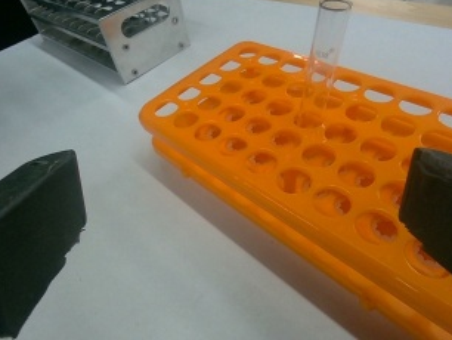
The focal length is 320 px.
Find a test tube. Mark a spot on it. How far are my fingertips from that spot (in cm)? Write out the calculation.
Where the fingertips would meet: at (243, 181), depth ≈ 11.2 cm
Test tube: at (334, 8), depth ≈ 14.8 cm
Forward = object depth − fingertip depth = 14.8 − 11.2 = 3.6 cm
Right of the fingertips ≈ 4.5 cm
Down from the fingertips ≈ -7.8 cm
Distance = √(forward² + right² + down²) = √(3.6² + 4.5² + (-7.8)²) = 9.7 cm
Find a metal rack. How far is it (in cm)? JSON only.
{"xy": [117, 22], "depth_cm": 32.3}
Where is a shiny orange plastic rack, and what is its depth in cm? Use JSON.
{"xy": [313, 185], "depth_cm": 16.3}
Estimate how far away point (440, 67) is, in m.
0.288
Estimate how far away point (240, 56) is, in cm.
26.4
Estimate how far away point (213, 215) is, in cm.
22.1
